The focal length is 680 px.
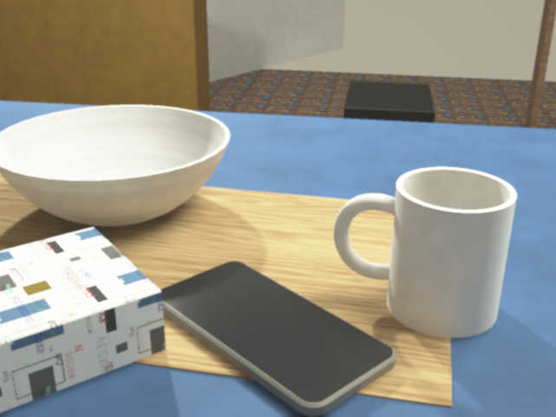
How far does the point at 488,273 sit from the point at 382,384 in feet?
0.293

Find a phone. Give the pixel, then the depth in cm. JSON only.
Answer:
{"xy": [278, 336], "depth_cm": 38.4}

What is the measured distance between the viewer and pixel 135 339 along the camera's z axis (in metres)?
0.370

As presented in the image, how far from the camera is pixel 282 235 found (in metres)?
0.519

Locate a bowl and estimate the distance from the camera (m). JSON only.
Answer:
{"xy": [110, 155], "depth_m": 0.620}

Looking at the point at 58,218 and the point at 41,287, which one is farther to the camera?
the point at 58,218

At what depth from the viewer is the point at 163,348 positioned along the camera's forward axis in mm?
384

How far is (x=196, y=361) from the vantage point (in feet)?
1.235

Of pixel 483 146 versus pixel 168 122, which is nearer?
pixel 168 122

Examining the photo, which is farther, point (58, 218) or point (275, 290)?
point (58, 218)

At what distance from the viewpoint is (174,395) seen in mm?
353

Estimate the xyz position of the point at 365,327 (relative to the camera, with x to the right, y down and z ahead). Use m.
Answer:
(0.052, 0.071, 0.408)

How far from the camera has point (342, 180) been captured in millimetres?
626

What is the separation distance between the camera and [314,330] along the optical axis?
0.390 m

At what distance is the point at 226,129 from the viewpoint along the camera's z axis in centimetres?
56.7

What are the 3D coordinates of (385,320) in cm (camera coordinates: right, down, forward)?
(6.6, 6.8, 41.5)

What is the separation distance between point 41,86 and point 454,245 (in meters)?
2.528

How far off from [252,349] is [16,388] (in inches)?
4.76

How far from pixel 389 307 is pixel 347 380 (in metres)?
0.085

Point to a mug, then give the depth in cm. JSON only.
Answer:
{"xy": [440, 248], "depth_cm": 37.7}
